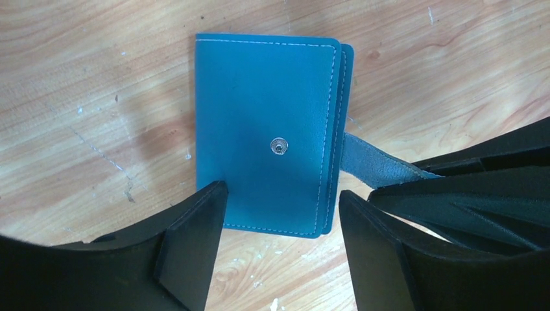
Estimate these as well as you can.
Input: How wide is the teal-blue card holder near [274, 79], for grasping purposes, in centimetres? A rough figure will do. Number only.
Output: 8
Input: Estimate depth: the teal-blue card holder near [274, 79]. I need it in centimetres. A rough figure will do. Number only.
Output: 13
